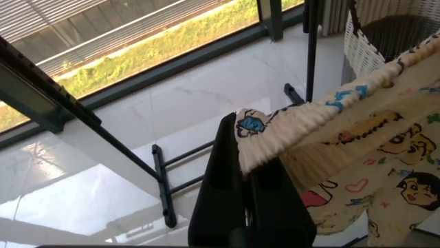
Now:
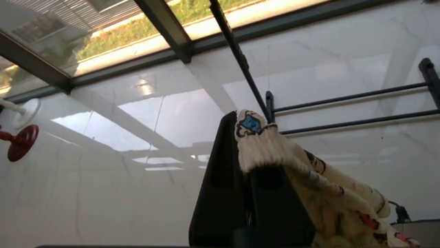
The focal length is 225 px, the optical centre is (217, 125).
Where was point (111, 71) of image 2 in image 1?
out of view
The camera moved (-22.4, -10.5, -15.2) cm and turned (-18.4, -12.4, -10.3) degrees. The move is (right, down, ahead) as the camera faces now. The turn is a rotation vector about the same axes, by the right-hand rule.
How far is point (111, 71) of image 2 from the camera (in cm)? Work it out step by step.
Match in image 1: out of view, so can't triangulate
Estimated depth ~ 156.2 cm
